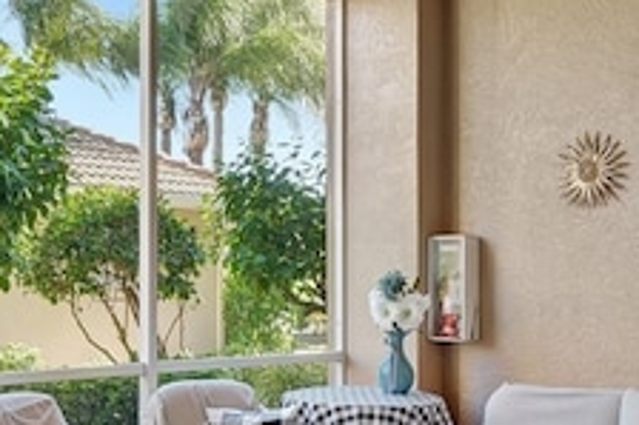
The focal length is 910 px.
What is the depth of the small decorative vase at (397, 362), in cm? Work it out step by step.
Endpoints: (396, 328), (396, 396)
Actual size ≈ 34.7 cm
Size in the image = 396 - 328 = 68 px
Depth = focal length × actual size / size in the image = 910 × 34.7 / 68 = 464.4 cm
